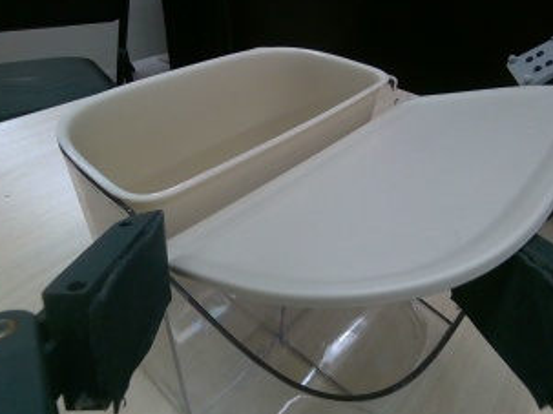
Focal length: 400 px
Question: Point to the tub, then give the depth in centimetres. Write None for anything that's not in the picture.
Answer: column 221, row 126, 22 cm

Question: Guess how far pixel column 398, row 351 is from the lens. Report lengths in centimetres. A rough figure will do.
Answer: Somewhere near 24 cm.

